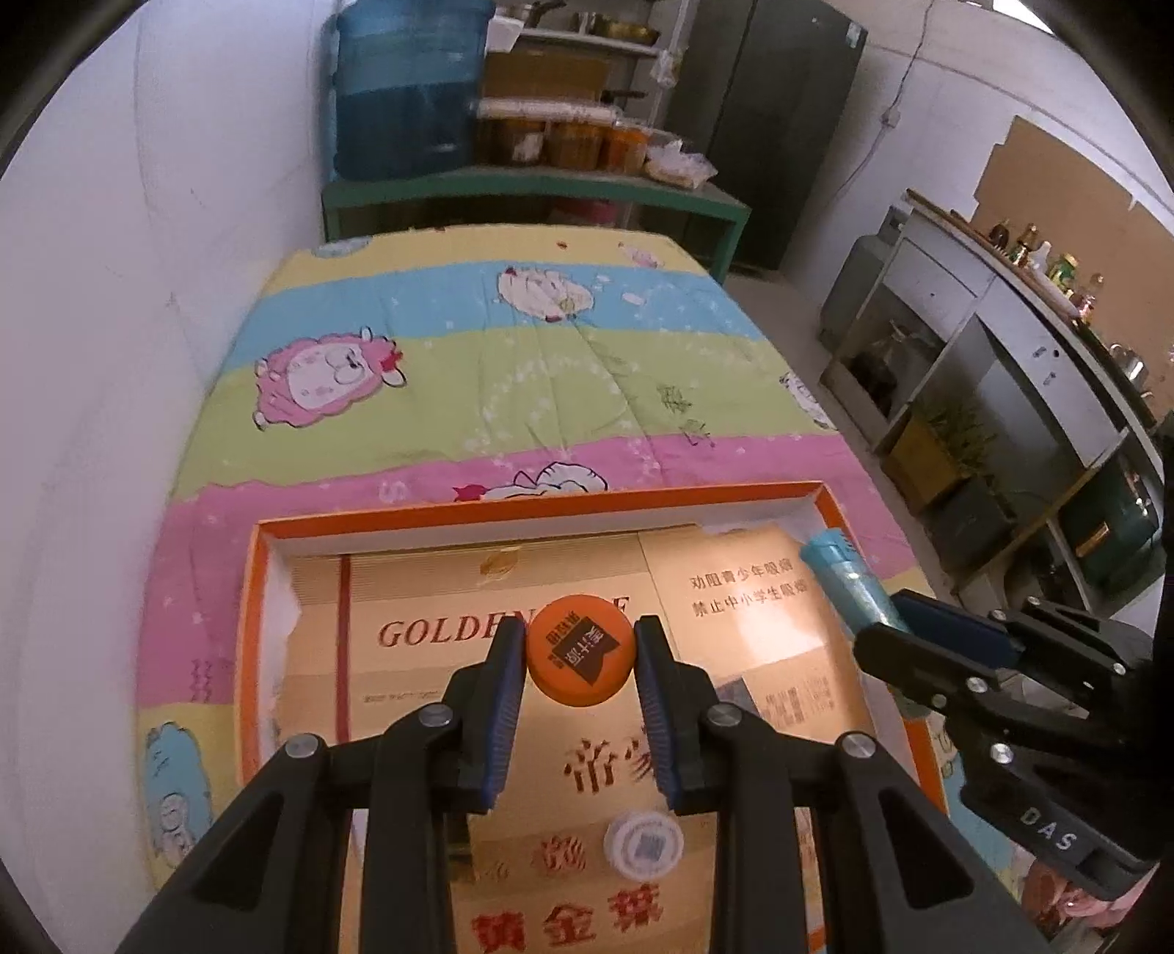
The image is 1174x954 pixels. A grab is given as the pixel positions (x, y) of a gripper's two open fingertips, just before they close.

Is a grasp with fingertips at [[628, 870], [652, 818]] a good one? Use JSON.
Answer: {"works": false, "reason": "too_narrow"}

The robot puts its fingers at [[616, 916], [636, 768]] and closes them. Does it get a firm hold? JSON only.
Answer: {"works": true}

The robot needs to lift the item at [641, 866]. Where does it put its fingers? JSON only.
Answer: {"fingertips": [[613, 897], [666, 790]]}

